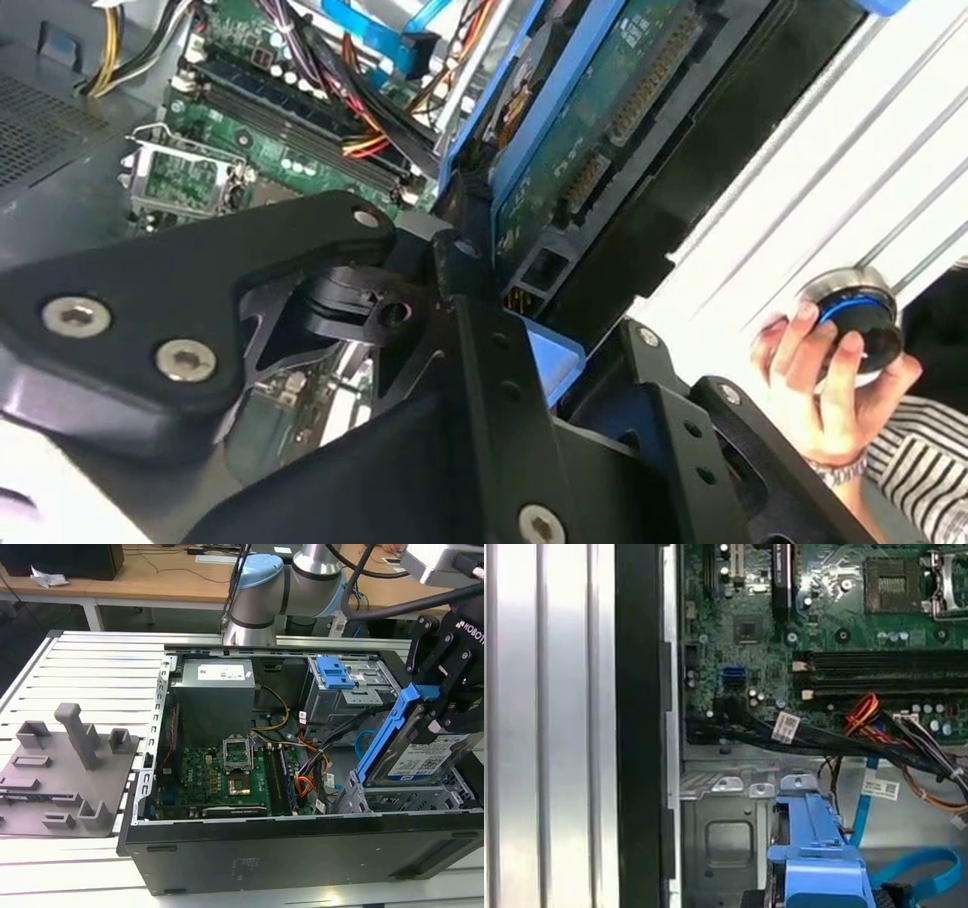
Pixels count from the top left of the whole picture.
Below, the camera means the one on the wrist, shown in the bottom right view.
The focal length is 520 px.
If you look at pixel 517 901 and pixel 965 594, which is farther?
pixel 517 901

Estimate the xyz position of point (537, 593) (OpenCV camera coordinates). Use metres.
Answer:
(-0.148, -0.105, 0.423)

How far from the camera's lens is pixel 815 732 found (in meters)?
0.31

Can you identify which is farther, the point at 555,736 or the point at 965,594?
the point at 555,736

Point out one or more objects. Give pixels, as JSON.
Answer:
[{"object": "light-blue cable", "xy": [937, 884]}]

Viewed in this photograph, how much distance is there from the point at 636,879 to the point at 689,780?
0.300 ft

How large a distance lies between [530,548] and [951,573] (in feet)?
1.07

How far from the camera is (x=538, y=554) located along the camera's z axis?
422 mm

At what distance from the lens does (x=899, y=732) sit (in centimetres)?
33.4

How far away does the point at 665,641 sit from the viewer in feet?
0.79

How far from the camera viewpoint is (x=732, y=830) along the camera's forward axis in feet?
1.33

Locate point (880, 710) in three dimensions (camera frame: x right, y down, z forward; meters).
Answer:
(0.106, -0.010, 0.347)

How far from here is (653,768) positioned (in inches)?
9.35

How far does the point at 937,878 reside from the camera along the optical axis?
0.23 meters

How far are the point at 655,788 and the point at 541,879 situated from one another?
0.24 meters

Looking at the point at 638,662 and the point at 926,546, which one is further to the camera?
the point at 926,546

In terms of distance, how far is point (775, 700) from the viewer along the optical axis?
0.39m

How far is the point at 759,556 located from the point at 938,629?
14.6 centimetres
